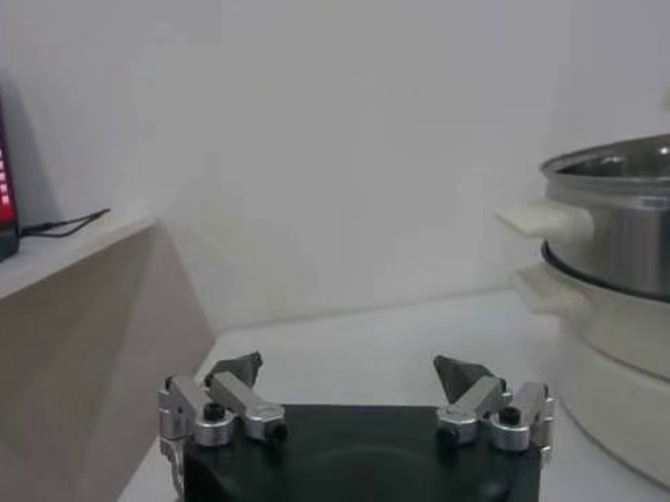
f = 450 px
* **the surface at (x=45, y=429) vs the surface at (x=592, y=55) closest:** The surface at (x=592, y=55)
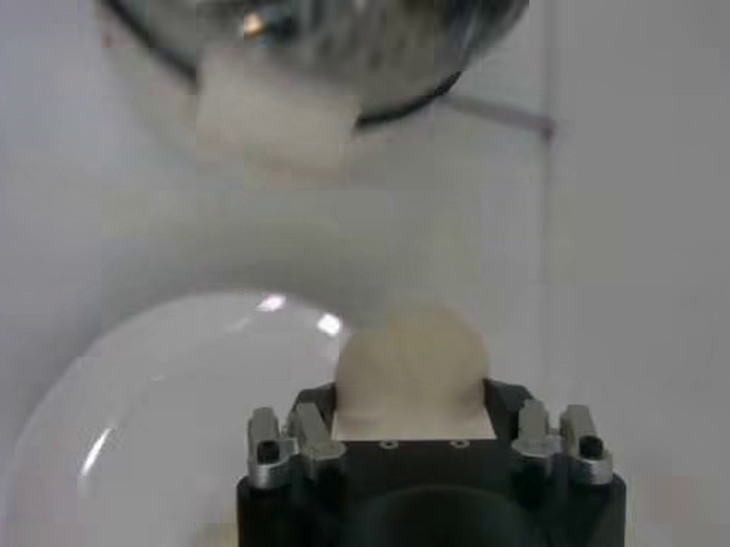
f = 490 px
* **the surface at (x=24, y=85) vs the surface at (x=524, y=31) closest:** The surface at (x=24, y=85)
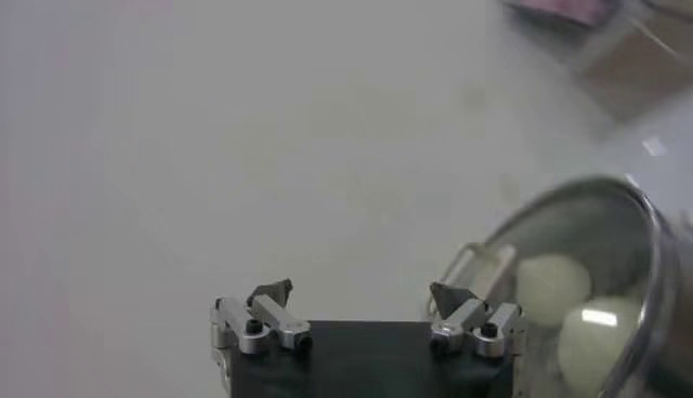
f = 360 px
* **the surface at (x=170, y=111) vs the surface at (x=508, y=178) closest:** The surface at (x=170, y=111)
